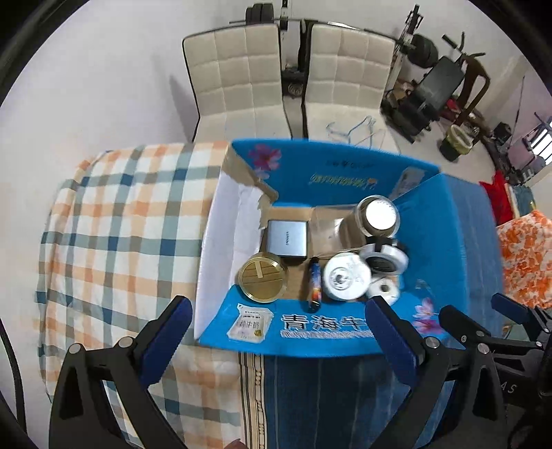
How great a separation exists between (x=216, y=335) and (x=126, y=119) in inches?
30.17

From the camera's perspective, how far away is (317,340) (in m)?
0.205

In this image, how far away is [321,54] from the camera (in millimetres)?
620

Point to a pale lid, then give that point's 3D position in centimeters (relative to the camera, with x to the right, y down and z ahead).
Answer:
[378, 216], at (14.7, -2.5, 27.7)

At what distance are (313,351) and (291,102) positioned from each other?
160.6 cm

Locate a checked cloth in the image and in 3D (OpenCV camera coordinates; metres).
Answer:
[121, 207], at (-0.316, -0.054, 0.354)

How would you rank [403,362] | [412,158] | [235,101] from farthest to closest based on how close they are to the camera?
1. [235,101]
2. [412,158]
3. [403,362]

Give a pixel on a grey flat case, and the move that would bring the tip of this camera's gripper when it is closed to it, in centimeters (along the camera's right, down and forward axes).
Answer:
(286, 237), offset (1.7, -3.1, 16.7)

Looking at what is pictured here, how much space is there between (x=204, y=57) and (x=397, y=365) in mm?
986

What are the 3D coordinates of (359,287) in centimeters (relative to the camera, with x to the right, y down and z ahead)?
(11.6, 7.3, 26.8)

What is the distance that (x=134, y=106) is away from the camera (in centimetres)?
55.4

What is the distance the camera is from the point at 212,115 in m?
0.859

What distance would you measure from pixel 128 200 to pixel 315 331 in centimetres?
41.3

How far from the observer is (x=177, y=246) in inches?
13.16

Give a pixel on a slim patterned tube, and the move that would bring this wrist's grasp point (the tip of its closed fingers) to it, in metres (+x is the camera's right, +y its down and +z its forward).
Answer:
(316, 283), offset (0.055, 0.031, 0.142)

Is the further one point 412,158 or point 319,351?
point 412,158

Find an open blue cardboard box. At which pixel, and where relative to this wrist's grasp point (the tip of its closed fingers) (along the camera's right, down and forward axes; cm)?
[345,180], offset (10.6, -11.5, 16.8)

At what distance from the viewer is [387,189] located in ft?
0.992

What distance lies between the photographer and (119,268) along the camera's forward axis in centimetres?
31.9

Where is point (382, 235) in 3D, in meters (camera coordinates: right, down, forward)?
(0.152, 0.002, 0.274)

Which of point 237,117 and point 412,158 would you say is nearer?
point 412,158

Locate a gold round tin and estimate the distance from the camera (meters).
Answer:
(263, 279), 0.270 meters

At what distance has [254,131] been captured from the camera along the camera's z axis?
32.17 inches
